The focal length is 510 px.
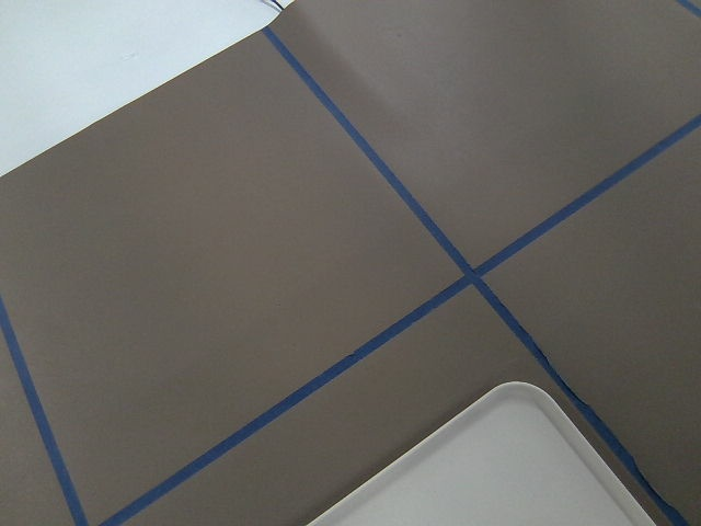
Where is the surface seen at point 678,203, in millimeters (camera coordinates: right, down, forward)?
(310, -59, 481)

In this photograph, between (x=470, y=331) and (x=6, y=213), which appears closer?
(x=470, y=331)

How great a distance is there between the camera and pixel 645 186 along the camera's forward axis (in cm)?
49.1

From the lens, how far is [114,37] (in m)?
0.791

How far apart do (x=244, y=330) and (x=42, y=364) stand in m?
0.199

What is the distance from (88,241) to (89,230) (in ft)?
0.042

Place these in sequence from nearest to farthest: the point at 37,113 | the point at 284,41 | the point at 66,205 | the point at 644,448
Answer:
the point at 644,448 < the point at 66,205 < the point at 284,41 < the point at 37,113

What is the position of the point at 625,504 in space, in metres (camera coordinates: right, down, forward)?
(0.211, 0.183, 0.389)

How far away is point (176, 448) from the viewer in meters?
0.443

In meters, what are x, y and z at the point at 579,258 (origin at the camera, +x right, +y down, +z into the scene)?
(0.211, -0.007, 0.470)

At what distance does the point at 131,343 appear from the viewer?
48.4 centimetres

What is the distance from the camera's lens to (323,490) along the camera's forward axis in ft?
1.372

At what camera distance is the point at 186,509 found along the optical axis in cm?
42.4

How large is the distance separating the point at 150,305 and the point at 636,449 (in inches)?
17.60

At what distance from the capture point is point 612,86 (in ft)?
1.764

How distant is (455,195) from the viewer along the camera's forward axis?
1.666 ft

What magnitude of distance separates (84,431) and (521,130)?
0.512 metres

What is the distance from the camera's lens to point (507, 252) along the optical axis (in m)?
0.480

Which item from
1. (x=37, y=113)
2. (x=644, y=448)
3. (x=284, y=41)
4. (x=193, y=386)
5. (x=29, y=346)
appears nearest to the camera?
(x=644, y=448)

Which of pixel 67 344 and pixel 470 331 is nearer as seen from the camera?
pixel 470 331

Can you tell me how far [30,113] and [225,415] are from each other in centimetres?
58.6

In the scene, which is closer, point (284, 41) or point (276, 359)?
point (276, 359)

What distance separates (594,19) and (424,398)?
467mm
